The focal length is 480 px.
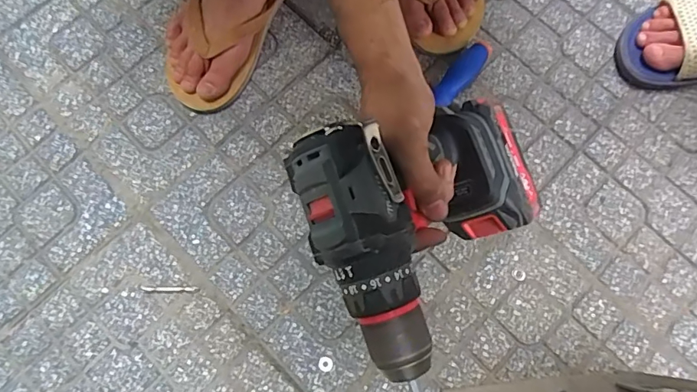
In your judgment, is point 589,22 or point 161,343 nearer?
point 161,343

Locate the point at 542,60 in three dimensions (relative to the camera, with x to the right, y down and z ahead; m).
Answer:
(0.240, -0.167, 0.589)

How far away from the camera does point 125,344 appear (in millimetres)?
511

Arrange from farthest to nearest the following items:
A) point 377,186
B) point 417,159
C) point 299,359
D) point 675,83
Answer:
1. point 675,83
2. point 299,359
3. point 417,159
4. point 377,186

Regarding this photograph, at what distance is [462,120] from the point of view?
0.395 metres

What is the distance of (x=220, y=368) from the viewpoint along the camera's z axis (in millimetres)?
505

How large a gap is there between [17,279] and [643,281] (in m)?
0.680

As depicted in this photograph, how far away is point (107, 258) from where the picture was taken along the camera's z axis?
20.92 inches

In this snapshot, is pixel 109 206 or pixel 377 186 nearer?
pixel 377 186

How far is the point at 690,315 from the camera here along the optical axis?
20.29 inches

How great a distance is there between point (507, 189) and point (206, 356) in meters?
0.348

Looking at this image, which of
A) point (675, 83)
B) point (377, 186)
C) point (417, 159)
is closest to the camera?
point (377, 186)

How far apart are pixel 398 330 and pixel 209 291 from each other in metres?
0.303

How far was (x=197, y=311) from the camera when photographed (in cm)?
51.8

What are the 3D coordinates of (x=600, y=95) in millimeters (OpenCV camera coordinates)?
(306, -122, 577)

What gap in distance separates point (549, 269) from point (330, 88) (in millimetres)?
325

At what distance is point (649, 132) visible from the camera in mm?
565

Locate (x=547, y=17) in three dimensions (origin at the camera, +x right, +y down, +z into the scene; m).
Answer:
(0.252, -0.226, 0.602)

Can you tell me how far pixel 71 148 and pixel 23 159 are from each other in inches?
2.16

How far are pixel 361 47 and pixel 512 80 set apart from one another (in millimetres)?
298

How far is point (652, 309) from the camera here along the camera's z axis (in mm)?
517

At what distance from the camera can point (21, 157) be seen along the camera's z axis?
55.6cm

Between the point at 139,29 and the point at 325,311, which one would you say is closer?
the point at 325,311
